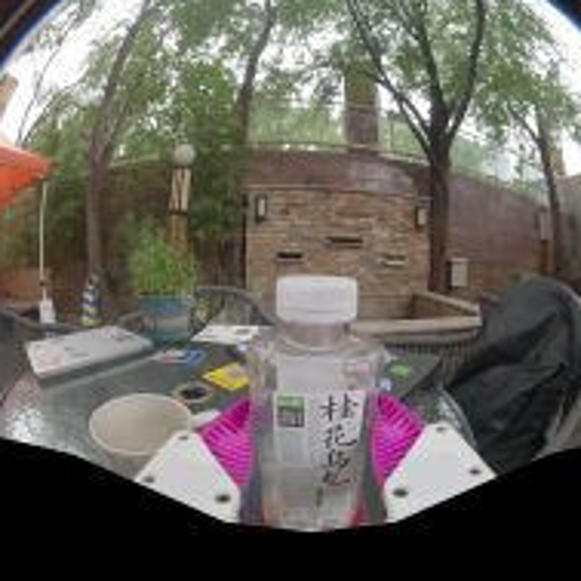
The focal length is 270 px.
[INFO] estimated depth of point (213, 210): 2.77 m
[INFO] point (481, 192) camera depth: 3.26 m
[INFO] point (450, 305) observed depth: 2.27 m
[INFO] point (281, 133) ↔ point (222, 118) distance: 0.86 m
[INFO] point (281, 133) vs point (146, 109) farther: Point (281, 133)
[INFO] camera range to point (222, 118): 2.59 m
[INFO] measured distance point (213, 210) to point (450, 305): 2.65 m
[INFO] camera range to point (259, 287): 3.45 m
